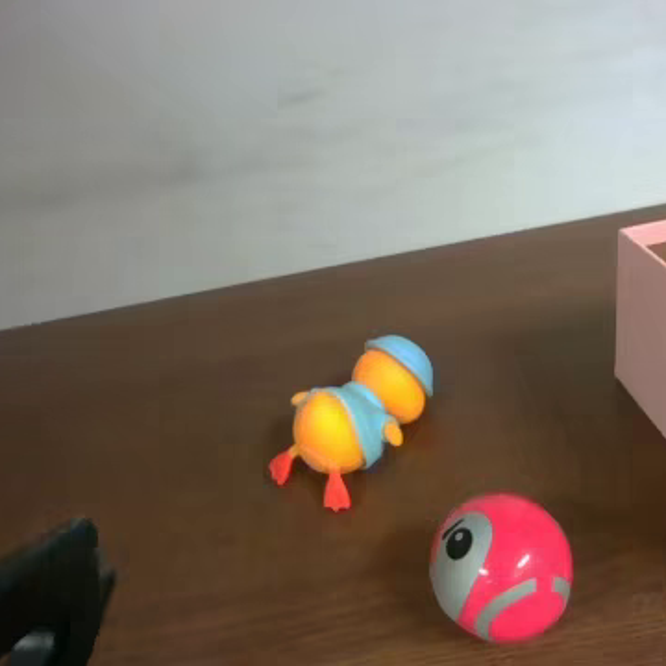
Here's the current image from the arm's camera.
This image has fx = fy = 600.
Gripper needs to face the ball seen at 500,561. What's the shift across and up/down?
3.9 cm right, 10.4 cm down
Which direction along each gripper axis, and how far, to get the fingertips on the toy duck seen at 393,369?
0.3 cm left, 11.1 cm down, 25.5 cm forward
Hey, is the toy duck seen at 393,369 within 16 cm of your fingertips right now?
No
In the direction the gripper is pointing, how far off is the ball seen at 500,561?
Approximately 9.4 cm
